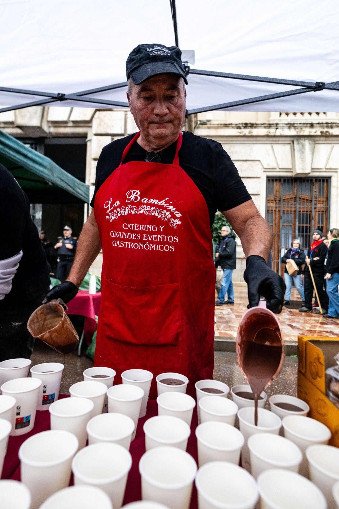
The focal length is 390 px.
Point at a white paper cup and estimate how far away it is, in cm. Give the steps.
Pixel: (251, 429)
Edge pixels: (241, 464), (264, 408)
Span in pixels = √((264 - 241)² + (464 - 408)²) = 61 px
Actual span ≈ 11.8 cm
Distance = focal length · actual span / span in pixels = 390 · 11.8 / 61 = 75.4 cm
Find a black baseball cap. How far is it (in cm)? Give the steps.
Pixel: (154, 62)
Edge pixels: (126, 65), (181, 59)
Span in pixels = √((181 - 126)² + (65 - 59)²) = 55 px
Actual span ≈ 15.2 cm
Distance = focal length · actual span / span in pixels = 390 · 15.2 / 55 = 107.8 cm
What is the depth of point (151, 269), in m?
1.134
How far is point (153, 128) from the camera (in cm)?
114.2
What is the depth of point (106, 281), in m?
1.206
